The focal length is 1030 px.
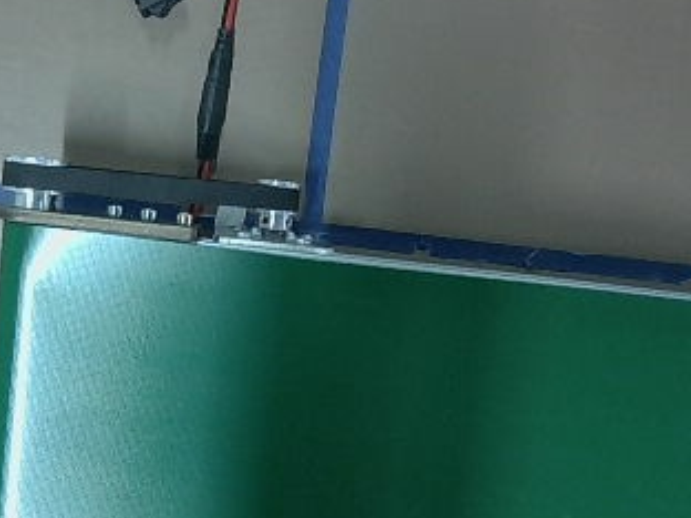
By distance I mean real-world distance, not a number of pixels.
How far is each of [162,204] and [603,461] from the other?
20.9cm

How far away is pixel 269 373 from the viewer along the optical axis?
417mm

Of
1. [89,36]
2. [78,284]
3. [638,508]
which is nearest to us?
[78,284]

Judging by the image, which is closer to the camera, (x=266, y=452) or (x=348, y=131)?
(x=266, y=452)

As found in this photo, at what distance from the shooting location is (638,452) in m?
0.43

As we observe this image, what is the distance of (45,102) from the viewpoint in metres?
0.47

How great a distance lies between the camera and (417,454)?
1.393 feet

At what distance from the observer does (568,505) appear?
1.416 ft

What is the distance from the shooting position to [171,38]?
1.540 ft

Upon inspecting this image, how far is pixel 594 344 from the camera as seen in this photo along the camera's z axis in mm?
426

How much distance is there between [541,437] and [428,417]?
4.7cm

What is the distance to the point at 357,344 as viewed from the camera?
419 mm

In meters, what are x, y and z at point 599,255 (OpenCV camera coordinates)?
(0.119, -0.002, 0.499)

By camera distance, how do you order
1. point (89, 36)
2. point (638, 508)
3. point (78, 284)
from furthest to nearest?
point (89, 36) > point (638, 508) > point (78, 284)

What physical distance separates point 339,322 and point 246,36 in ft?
0.48

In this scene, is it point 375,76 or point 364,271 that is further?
point 375,76

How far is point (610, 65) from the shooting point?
0.49 m

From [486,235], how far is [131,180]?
17.3 cm

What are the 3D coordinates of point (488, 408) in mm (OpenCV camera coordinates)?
(58, 61, 425)

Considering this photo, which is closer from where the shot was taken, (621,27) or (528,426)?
(528,426)

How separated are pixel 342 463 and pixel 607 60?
0.737 feet

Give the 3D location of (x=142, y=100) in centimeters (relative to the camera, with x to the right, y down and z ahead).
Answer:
(-9.4, -7.4, 47.1)

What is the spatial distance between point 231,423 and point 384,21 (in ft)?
0.65
